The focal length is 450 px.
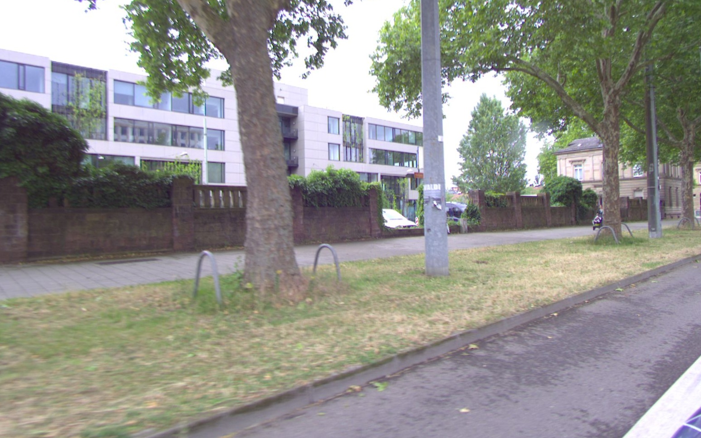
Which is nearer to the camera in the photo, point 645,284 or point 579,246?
point 645,284

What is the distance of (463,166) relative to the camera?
187 ft

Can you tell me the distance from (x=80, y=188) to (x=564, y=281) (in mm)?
12875

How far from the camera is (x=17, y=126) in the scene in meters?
11.7

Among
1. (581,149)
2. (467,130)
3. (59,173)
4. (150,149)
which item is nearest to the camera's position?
(59,173)

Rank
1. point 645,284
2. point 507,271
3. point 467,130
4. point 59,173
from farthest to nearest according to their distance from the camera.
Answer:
point 467,130, point 59,173, point 507,271, point 645,284

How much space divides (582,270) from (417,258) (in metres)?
4.37

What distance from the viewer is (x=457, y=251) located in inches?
560

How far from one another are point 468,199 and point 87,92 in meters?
38.2

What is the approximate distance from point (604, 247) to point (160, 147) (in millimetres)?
44500

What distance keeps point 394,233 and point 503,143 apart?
35850 millimetres

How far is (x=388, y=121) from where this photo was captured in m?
72.9

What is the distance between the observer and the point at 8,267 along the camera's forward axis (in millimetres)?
10770

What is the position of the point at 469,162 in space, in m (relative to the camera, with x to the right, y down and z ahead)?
(14.00, -6.45, 53.16)

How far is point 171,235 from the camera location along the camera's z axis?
14.8m

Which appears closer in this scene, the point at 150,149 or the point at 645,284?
the point at 645,284

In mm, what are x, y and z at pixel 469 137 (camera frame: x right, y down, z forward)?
(14819, -9808, 56269)

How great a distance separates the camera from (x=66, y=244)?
1270 cm

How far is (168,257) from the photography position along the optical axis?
41.2 feet

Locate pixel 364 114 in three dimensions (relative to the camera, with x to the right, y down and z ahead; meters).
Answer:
(2.16, -15.65, 69.55)

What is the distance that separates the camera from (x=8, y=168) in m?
11.6

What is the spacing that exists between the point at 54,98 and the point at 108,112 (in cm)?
475
